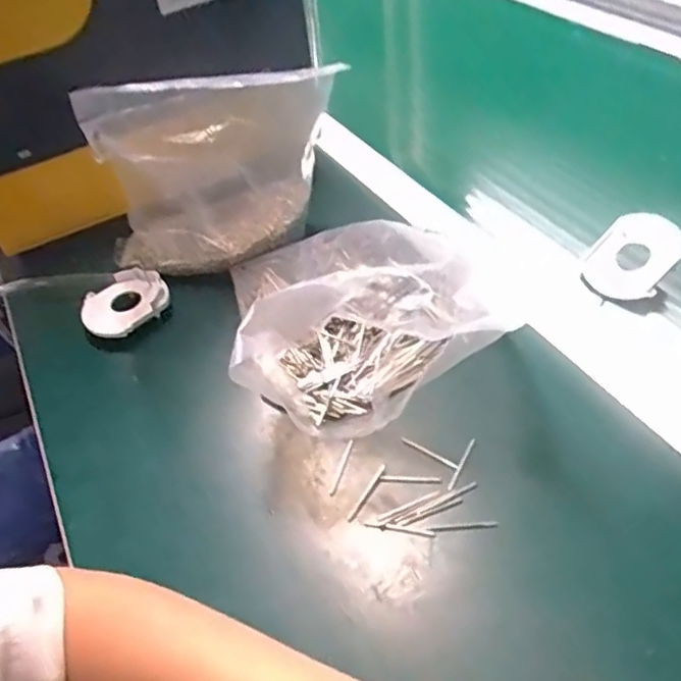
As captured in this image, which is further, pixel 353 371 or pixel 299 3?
pixel 299 3

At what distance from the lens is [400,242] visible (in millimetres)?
542

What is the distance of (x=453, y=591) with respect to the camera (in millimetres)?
349

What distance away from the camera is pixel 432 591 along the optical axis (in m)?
0.351

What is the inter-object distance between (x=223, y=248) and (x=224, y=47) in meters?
0.209

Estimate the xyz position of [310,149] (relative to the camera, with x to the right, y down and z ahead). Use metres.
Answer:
(-0.025, -0.161, 0.547)

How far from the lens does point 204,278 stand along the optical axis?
1.827 feet

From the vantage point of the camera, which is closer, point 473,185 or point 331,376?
point 331,376

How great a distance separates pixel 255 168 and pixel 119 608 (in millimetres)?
395

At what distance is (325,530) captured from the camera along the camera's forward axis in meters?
0.386

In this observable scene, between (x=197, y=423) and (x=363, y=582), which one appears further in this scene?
(x=197, y=423)

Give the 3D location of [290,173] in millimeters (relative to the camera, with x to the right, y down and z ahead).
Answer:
(-47, -154, 602)

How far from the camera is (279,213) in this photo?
54.9cm

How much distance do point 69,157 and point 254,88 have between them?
0.181 metres

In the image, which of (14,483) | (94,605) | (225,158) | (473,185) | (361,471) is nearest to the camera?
(94,605)

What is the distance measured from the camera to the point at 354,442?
423 millimetres

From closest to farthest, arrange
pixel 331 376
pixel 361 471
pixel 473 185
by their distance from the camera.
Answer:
1. pixel 361 471
2. pixel 331 376
3. pixel 473 185

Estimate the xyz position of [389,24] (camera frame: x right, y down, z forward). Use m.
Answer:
(0.125, -0.797, 1.645)

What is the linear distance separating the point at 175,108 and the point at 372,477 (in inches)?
11.43

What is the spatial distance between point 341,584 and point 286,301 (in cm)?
17.7

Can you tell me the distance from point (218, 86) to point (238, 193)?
0.133 m

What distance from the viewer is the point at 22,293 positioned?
1.898ft

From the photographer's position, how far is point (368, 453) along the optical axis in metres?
0.420
